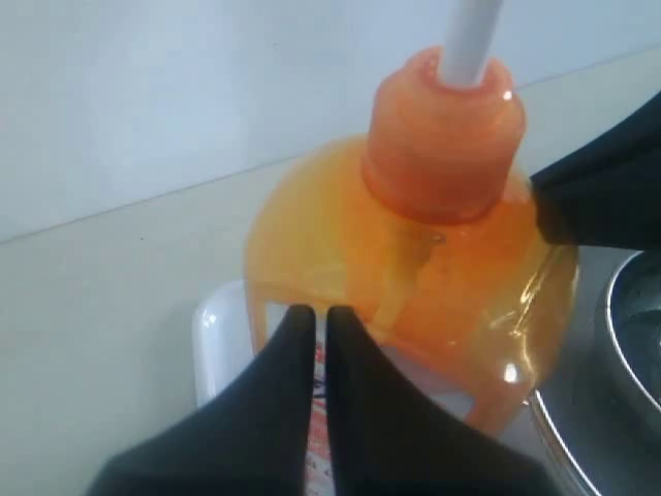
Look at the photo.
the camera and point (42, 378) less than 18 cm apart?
no
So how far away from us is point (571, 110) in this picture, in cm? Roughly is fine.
~52 cm
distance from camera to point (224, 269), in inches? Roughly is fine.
~15 in
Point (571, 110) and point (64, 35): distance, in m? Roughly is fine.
~0.46 m
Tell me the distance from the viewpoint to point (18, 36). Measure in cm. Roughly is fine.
~28 cm
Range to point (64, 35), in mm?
~294 mm
